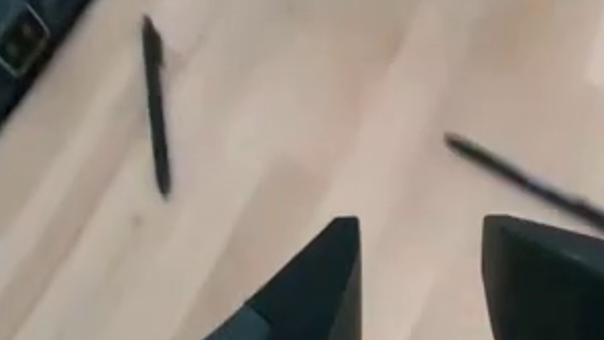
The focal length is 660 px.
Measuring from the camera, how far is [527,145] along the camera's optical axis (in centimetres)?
48.9

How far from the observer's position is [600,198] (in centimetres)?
47.5

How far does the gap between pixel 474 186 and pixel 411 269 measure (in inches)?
3.09

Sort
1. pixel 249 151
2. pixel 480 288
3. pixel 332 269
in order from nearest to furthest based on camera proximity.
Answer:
pixel 332 269, pixel 480 288, pixel 249 151

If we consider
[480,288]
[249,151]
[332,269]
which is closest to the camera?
[332,269]

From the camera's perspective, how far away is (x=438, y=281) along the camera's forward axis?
46.2cm

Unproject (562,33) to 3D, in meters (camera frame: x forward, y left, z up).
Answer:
(0.515, -0.213, 0.111)

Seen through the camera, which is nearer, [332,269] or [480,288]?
[332,269]

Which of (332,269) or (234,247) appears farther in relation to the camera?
(234,247)

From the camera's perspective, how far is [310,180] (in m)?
0.49

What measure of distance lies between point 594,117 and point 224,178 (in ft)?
0.94

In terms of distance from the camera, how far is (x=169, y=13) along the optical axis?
52.9 cm

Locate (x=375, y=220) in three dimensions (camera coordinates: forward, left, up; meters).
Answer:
(0.476, -0.054, -0.036)

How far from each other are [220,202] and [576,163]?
26.7 centimetres

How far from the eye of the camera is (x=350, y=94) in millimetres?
504

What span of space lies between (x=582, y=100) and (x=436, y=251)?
0.17m

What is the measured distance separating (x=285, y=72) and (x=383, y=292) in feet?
0.60

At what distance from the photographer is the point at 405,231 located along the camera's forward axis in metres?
0.47

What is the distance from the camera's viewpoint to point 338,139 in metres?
0.49

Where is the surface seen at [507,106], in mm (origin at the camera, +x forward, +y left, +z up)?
(498, -160, 49)

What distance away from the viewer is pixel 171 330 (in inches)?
18.09

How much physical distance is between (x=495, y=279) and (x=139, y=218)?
0.41 metres

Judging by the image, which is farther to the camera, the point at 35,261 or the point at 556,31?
the point at 556,31
